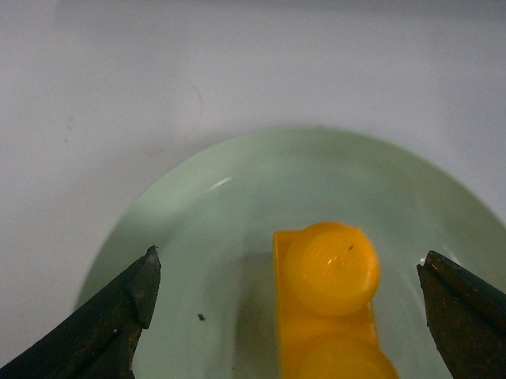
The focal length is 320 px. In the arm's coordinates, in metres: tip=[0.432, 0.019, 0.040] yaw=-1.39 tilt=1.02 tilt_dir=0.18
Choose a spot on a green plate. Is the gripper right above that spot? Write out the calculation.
Green plate: at (198, 229)
Spot straight below the gripper: (287, 268)
Offset right in the picture ≈ -0.036 m
Offset up in the picture ≈ 0.027 m
Picture right, in the arm's axes = (cos(yaw), sin(yaw)) = (cos(-1.39), sin(-1.39)) = (0.180, -0.984)
Picture up, in the arm's axes = (-sin(yaw), cos(yaw)) = (0.984, 0.180)
Move = offset right × picture right + offset up × picture up = -0.036 × (0.180, -0.984) + 0.027 × (0.984, 0.180) = (0.020, 0.040) m
New position = tip + move = (0.432, 0.019) + (0.020, 0.040) = (0.452, 0.059) m
Distance to move = √(0.020² + 0.040²) = 0.045 m
Lined up (within 0.02 m)? 0.045 ≥ 0.02, so no
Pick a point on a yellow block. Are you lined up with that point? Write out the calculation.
Yellow block: at (328, 300)
Spot straight below the gripper: (287, 268)
Offset right in the picture ≈ 0.010 m
Offset up in the picture ≈ -0.012 m
Picture right, in the arm's axes = (cos(yaw), sin(yaw)) = (cos(-1.39), sin(-1.39)) = (0.180, -0.984)
Picture up, in the arm's axes = (-sin(yaw), cos(yaw)) = (0.984, 0.180)
Move = offset right × picture right + offset up × picture up = 0.010 × (0.180, -0.984) + (-0.012) × (0.984, 0.180) = (-0.010, -0.012) m
New position = tip + move = (0.432, 0.019) + (-0.010, -0.012) = (0.422, 0.007) m
Distance to move = √((-0.010)² + (-0.012)²) = 0.016 m
Lined up (within 0.02 m)? 0.016 < 0.02, so yes
